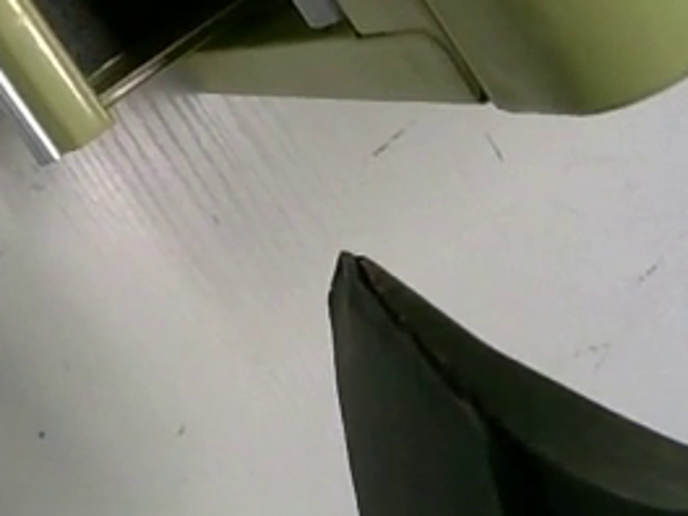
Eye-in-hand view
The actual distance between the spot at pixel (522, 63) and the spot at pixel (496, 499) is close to 0.070 metres.
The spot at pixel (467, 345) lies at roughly 0.114 metres from the camera.
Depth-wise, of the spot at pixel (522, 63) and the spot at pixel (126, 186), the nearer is the spot at pixel (522, 63).
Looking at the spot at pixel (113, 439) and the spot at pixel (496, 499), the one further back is the spot at pixel (113, 439).
